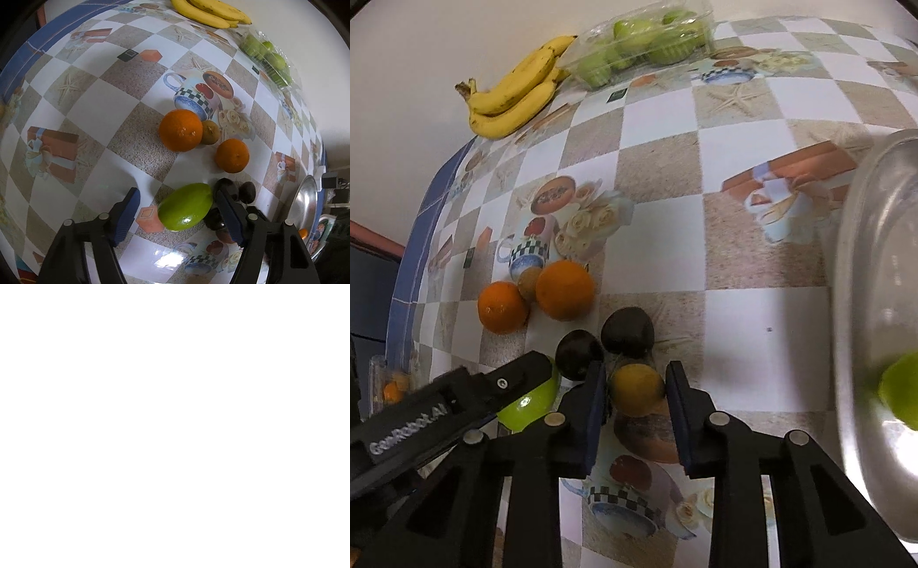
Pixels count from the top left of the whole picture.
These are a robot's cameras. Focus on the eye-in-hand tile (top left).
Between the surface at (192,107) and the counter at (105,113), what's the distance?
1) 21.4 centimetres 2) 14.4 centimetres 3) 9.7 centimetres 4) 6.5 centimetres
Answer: 3)
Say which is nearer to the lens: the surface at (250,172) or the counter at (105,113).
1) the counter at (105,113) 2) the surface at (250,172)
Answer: 1)
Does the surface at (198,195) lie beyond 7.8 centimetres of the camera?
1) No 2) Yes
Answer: 2)
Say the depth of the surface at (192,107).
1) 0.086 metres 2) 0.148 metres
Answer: 2)
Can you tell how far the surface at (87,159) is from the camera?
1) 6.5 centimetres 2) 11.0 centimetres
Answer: 2)
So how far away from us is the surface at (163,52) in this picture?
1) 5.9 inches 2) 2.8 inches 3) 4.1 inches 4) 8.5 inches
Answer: 1)
